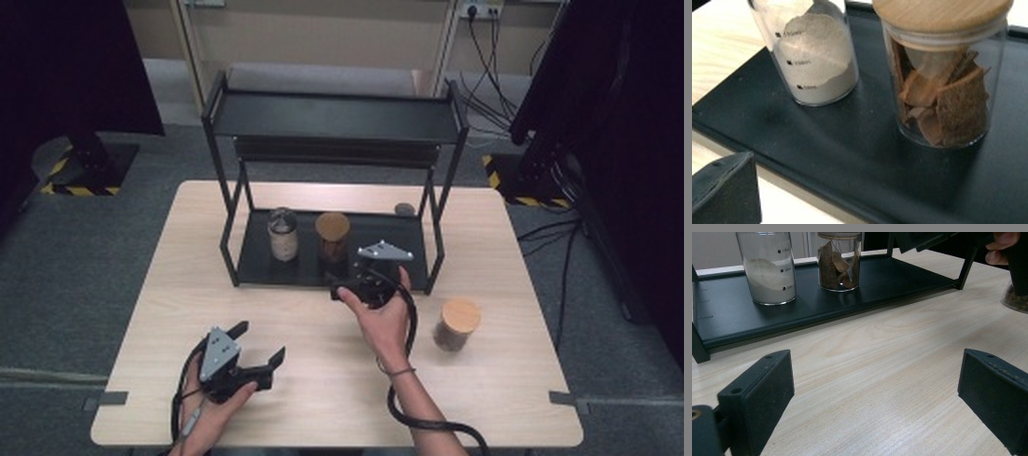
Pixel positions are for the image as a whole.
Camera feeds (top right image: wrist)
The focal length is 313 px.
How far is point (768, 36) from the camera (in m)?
0.20
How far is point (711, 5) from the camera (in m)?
0.42
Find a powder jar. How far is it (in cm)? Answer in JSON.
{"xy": [806, 40], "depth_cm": 19.4}
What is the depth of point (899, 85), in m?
0.18
